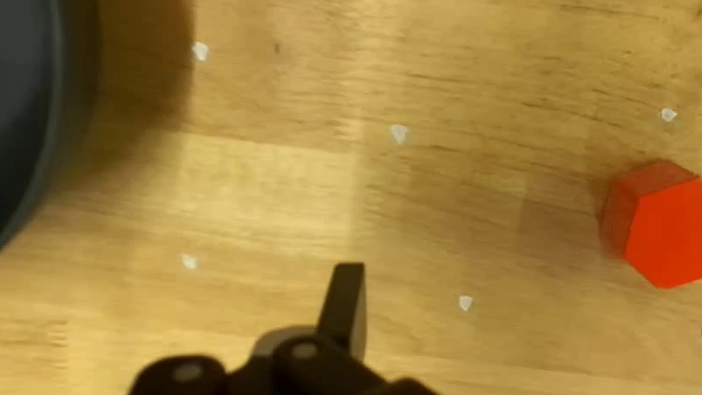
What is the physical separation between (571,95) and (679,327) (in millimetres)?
100

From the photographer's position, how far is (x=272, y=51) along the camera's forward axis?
224 millimetres

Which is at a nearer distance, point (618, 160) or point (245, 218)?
point (618, 160)

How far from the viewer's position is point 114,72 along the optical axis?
0.232m

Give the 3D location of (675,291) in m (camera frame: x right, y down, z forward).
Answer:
(0.123, 0.035, 0.228)

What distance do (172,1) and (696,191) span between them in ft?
0.595

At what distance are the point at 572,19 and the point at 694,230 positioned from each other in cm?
8.1

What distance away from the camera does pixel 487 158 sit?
22.4 cm

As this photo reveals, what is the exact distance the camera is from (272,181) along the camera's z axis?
235mm

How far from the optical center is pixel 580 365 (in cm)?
23.9

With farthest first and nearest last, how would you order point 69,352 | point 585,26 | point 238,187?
point 69,352
point 238,187
point 585,26

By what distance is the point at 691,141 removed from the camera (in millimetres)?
215

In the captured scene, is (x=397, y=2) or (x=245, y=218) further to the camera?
(x=245, y=218)

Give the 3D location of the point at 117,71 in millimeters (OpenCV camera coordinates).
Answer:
(-78, -43, 232)

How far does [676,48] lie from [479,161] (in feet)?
0.252

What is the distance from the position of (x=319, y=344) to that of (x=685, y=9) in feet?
0.565

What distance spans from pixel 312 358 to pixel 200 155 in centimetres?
13.9

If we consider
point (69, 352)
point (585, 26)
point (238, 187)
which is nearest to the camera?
point (585, 26)

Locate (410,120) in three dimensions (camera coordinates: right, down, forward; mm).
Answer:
(21, -27, 224)

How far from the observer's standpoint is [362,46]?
0.220 meters

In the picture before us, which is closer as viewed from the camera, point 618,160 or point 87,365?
point 618,160

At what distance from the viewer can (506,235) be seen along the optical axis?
0.230m

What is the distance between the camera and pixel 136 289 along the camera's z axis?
25.1 centimetres
